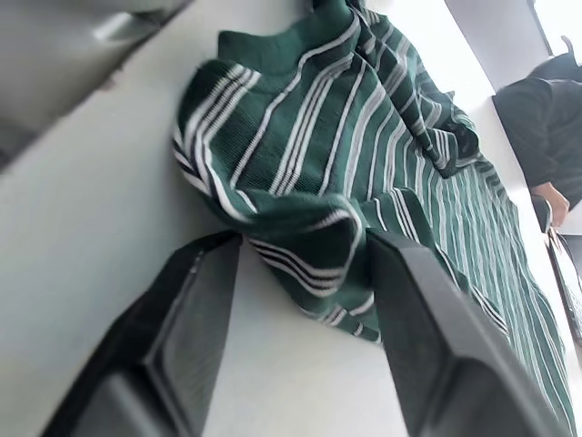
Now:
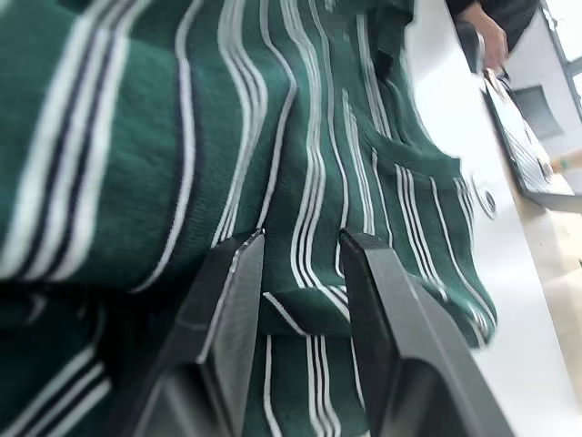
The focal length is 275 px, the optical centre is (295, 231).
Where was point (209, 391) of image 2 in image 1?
on the gripper
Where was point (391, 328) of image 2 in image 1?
on the gripper
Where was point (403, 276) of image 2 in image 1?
on the gripper
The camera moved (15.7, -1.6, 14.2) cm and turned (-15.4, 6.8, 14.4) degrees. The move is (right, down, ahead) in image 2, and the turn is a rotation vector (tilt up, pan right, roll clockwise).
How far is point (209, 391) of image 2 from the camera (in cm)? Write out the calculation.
Same point in image 1: it moves with the camera, so can't triangulate
Depth ~ 5.4 cm
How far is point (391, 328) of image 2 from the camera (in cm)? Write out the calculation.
Same point in image 1: it moves with the camera, so can't triangulate
Depth ~ 5.7 cm
